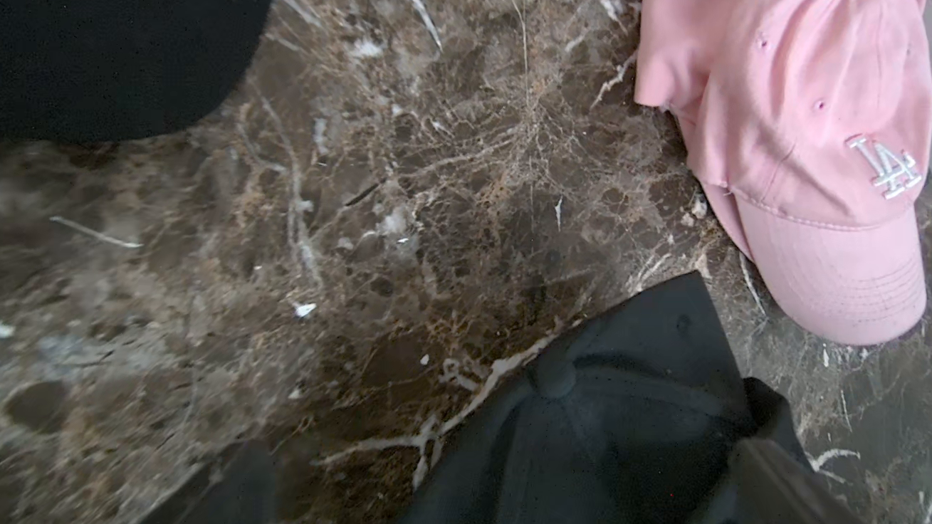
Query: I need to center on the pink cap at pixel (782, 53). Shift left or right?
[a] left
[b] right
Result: b
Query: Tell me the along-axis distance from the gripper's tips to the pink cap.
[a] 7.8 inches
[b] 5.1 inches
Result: a
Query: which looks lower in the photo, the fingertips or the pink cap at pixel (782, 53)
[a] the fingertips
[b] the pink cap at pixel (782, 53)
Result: a
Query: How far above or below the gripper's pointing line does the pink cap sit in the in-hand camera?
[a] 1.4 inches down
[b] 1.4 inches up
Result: b
